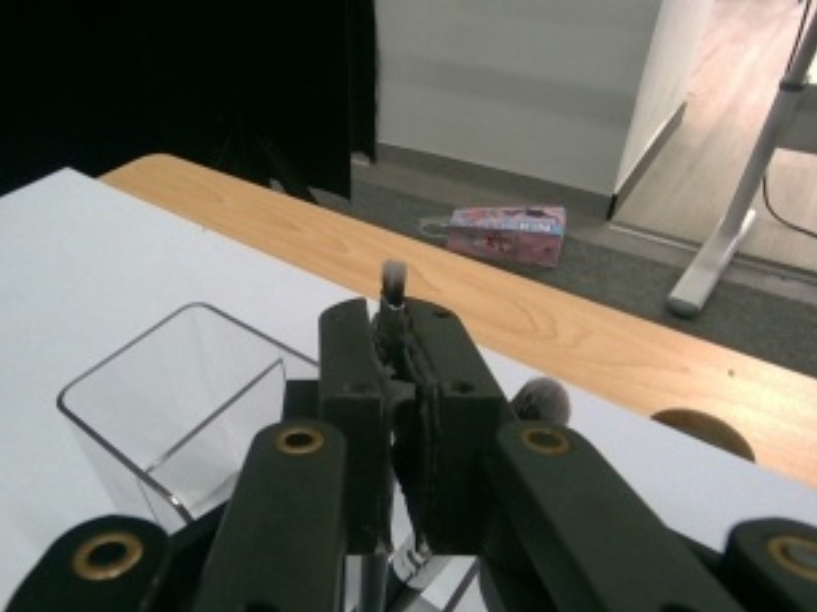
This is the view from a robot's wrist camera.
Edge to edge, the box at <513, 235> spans 0.13 metres.
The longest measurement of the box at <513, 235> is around 0.27 metres.
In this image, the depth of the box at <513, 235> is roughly 1.39 metres.
